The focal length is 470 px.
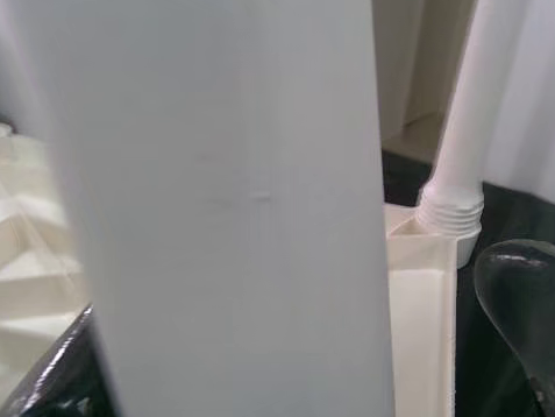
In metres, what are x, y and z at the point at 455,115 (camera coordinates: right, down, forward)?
(0.117, -0.061, 0.304)

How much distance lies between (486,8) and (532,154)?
24.6cm

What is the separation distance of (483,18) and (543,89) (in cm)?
22.0

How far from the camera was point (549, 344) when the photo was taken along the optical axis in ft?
0.227

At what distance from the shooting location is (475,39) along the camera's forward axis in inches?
11.00

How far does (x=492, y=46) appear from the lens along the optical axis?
27.6 centimetres

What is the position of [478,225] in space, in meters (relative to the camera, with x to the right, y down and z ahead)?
(0.148, 0.012, 0.337)

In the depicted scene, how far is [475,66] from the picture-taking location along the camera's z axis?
28.4 cm

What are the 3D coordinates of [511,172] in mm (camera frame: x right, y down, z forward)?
(247, -38, 483)

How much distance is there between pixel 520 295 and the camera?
0.254 feet

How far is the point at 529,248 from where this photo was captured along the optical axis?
8.0cm

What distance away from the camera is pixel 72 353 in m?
0.066

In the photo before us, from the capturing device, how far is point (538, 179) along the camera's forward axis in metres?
0.466

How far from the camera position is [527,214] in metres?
0.450
